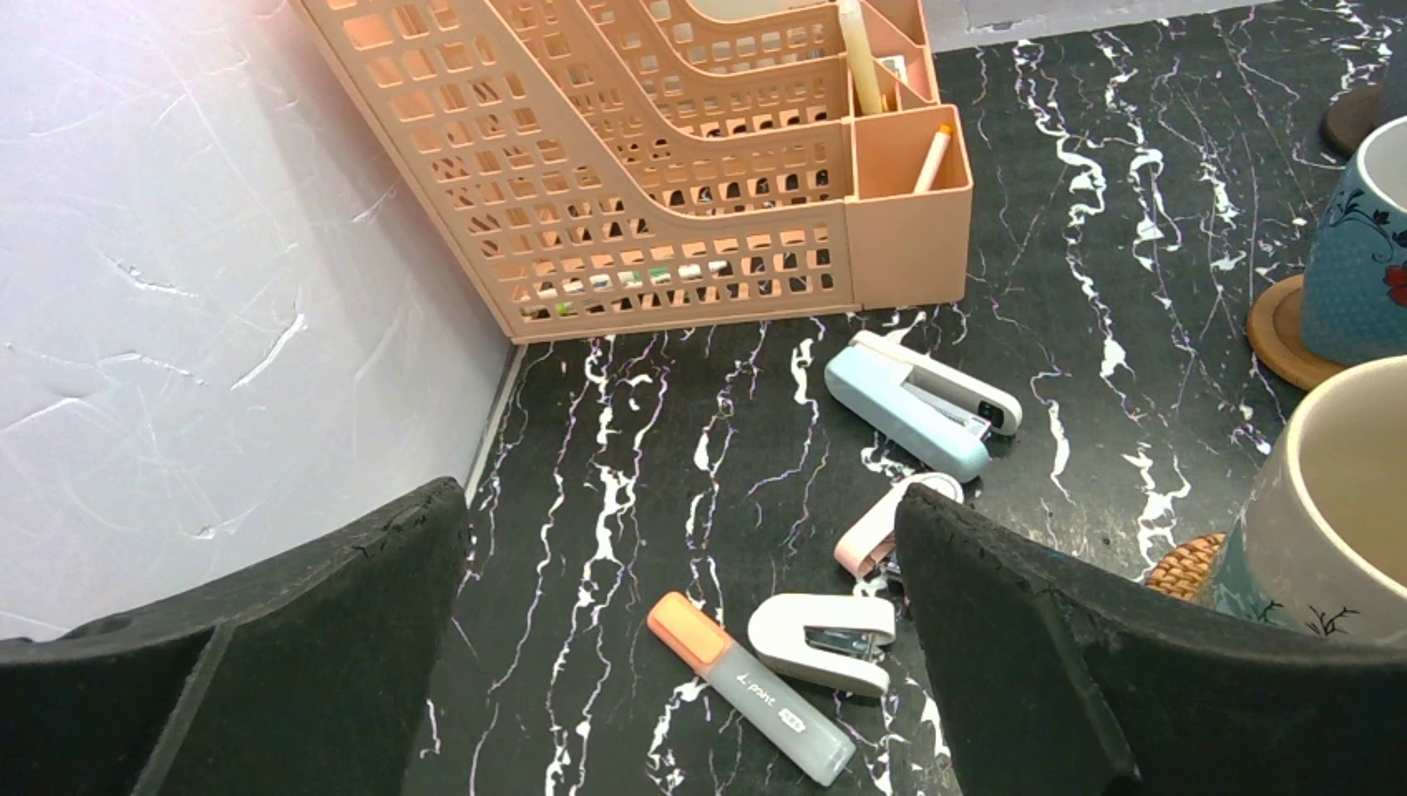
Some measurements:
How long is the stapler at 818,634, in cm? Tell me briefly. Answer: The longest visible dimension of the stapler at 818,634 is 5.8 cm.
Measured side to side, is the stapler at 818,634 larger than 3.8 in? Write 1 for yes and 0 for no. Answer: 0
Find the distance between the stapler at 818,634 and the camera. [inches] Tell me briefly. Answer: The stapler at 818,634 is at a depth of 13.1 in.
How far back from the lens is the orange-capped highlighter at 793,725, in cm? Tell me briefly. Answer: The orange-capped highlighter at 793,725 is at a depth of 31.8 cm.
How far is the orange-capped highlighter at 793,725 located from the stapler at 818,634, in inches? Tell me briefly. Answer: The orange-capped highlighter at 793,725 and the stapler at 818,634 sit about 1.6 in from each other.
